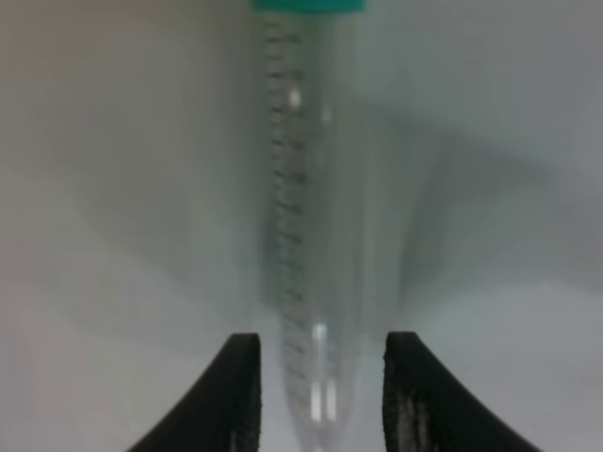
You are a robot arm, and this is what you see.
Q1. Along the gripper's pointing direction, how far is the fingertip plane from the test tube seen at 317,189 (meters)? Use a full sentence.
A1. Looking down the gripper's axis, the fingertips are behind the test tube seen at 317,189 by 0.021 m.

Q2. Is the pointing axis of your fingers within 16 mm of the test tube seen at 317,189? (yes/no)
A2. No.

